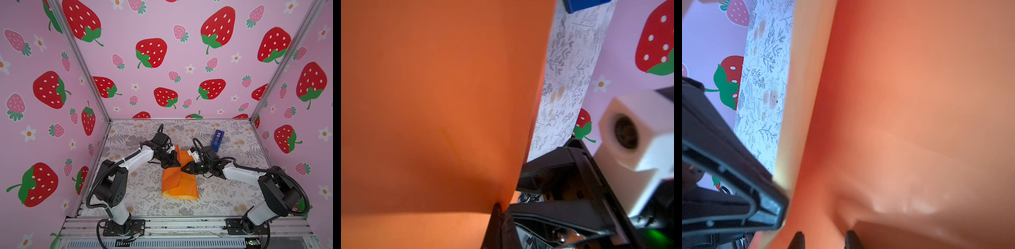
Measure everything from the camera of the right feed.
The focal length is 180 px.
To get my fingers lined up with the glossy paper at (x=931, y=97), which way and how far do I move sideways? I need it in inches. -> Just about 1.3in right.
